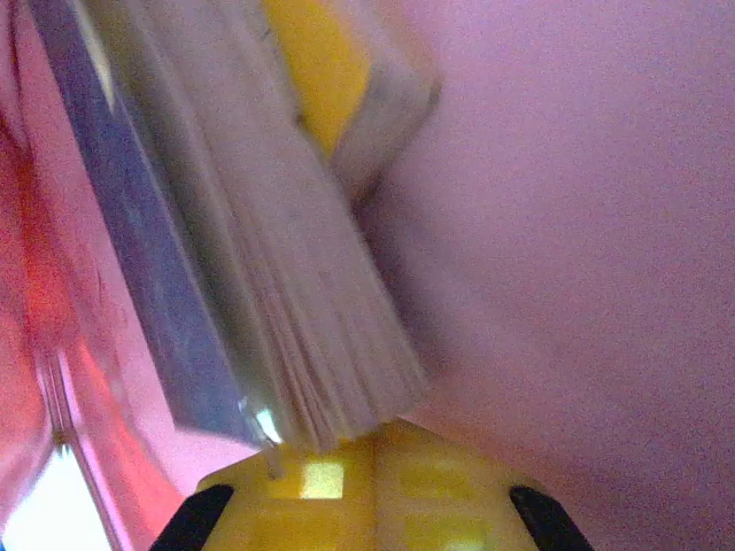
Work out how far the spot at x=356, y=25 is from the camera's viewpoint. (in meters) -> The depth is 0.078 m.
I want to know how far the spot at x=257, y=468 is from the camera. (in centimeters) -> 6.9 cm.
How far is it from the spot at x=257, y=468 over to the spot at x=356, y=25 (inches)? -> That's roughly 3.0 in.
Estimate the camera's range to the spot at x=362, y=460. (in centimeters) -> It's 7.2 cm away.
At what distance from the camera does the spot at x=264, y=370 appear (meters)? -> Estimated at 0.081 m.
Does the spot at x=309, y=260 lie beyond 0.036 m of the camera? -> Yes
